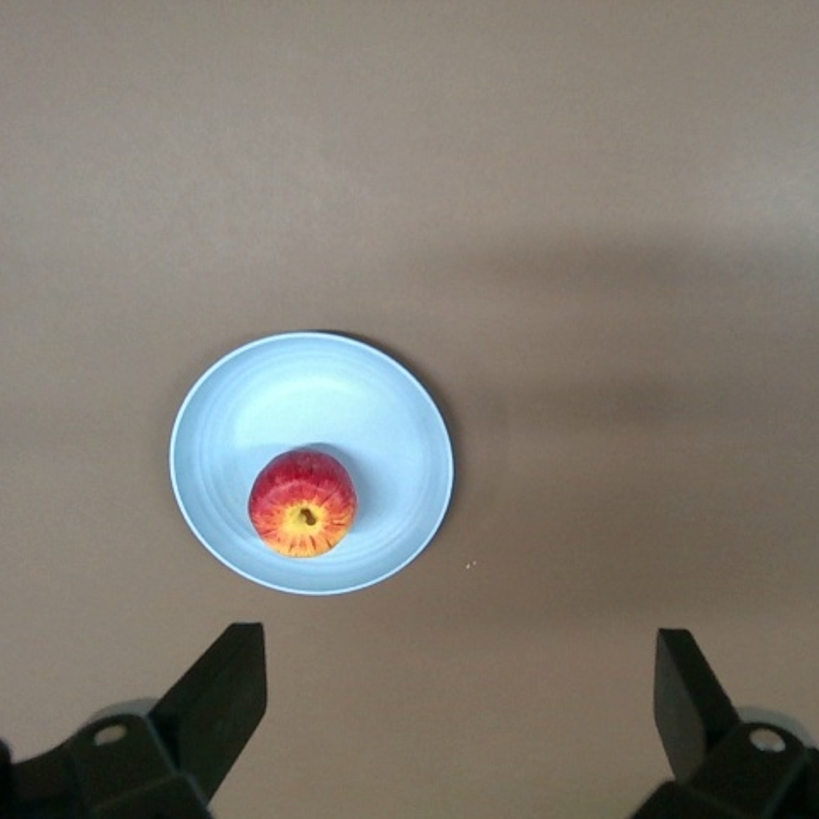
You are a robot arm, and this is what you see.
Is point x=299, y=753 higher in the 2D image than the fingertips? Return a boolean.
False.
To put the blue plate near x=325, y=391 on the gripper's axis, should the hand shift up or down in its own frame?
Move up.
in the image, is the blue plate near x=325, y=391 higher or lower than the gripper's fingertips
The blue plate near x=325, y=391 is higher in the image.
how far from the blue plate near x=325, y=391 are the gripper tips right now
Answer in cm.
About 34.5 centimetres from the blue plate.
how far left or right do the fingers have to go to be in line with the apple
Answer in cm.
Should be 12.3 centimetres left.
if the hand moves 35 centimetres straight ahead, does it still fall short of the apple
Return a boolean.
False
